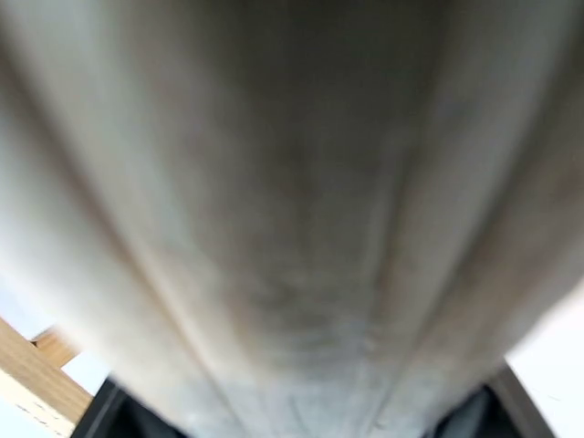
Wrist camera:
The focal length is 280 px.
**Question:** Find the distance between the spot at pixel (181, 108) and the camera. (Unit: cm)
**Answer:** ~6.3 centimetres

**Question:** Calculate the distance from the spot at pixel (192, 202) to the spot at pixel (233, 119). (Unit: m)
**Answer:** ~0.021 metres

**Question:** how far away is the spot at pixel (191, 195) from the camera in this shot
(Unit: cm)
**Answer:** ~6.4 centimetres

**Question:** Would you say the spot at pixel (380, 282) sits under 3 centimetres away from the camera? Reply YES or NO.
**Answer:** NO

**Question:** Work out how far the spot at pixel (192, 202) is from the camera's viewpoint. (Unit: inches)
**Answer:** ~2.5 inches

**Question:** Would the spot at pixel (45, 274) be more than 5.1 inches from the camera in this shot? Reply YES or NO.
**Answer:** NO

